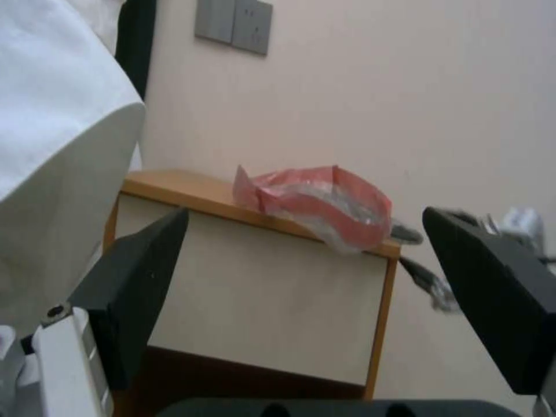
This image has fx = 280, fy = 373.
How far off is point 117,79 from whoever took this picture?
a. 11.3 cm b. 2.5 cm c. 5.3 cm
a
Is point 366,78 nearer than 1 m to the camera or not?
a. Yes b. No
a
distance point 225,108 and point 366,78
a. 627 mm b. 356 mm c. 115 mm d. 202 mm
b
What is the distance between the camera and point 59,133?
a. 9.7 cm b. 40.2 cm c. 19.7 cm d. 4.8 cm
a
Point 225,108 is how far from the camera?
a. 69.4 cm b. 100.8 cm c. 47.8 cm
a
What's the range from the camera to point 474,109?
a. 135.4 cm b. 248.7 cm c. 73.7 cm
c
